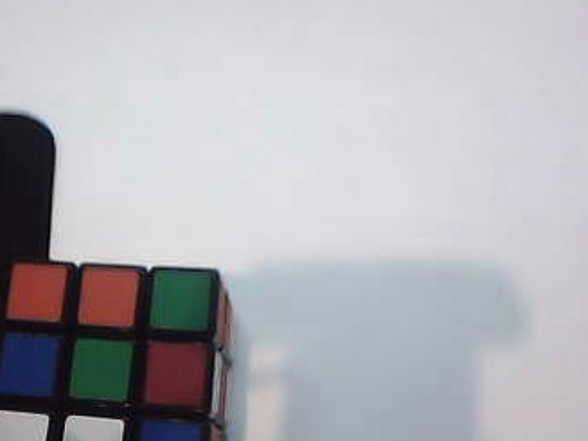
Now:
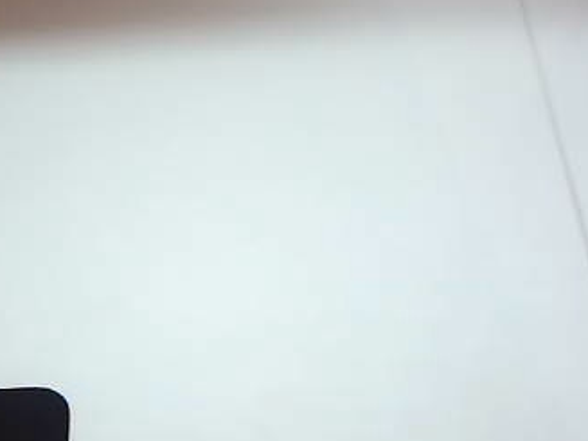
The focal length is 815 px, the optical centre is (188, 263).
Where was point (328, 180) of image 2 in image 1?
out of view
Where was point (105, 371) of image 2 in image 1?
[108, 87]
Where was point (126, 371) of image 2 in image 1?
[139, 88]
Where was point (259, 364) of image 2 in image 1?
[340, 79]
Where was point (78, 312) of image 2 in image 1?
[69, 0]
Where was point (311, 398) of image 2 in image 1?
[418, 130]
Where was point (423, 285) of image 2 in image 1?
out of view
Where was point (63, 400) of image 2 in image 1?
[47, 127]
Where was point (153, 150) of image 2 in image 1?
out of view
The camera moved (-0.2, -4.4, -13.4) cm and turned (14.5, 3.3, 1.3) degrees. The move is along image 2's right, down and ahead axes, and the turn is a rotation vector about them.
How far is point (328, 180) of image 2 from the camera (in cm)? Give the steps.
Same point in image 1: out of view, so can't triangulate
Depth by eye ≈ 47.1 cm
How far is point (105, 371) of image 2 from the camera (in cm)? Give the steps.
Same point in image 1: (108, 87)
Lens distortion: small
Corrected for the turn = (108, 87) rotated by (-14.5, -3.3, -1.3) degrees = (61, 298)
Parallax in y = 298 − 371 = -73 px
Pixels from centre = 298 − 263 = 35 px
Depth = (focal length × move down − pixels from centre × move ahead) / parallax = (815 × (-4.4) − 35 × (-13.4)) / (-73) = (-3586 − (-469)) / (-73) = -3117 / (-73) = 42.7 cm
